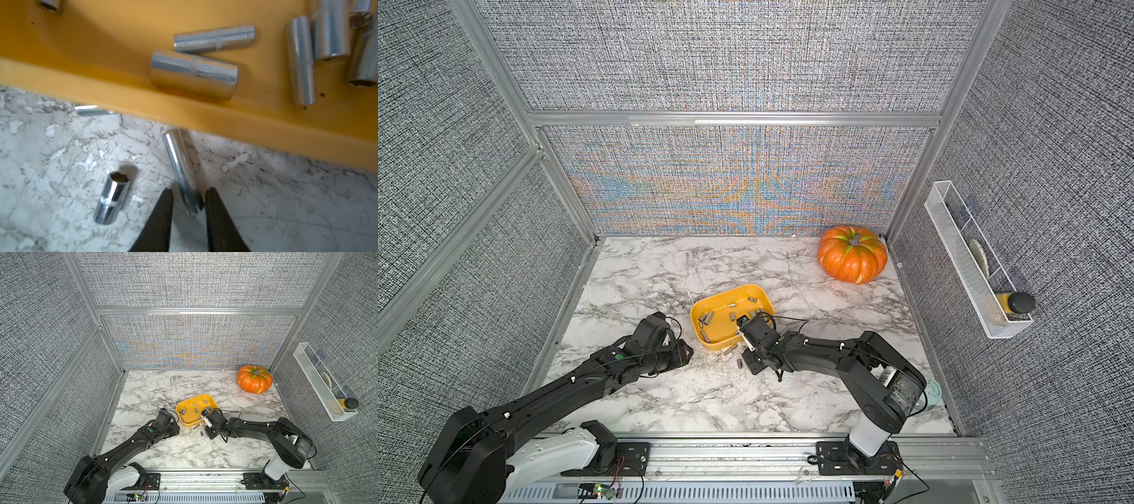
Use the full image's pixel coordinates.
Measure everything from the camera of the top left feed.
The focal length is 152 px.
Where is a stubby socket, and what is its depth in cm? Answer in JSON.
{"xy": [113, 197], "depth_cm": 9.1}
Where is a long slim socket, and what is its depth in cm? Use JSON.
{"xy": [182, 168], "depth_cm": 9.3}
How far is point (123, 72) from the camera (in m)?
0.099
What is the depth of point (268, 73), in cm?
9.7
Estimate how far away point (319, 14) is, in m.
0.087
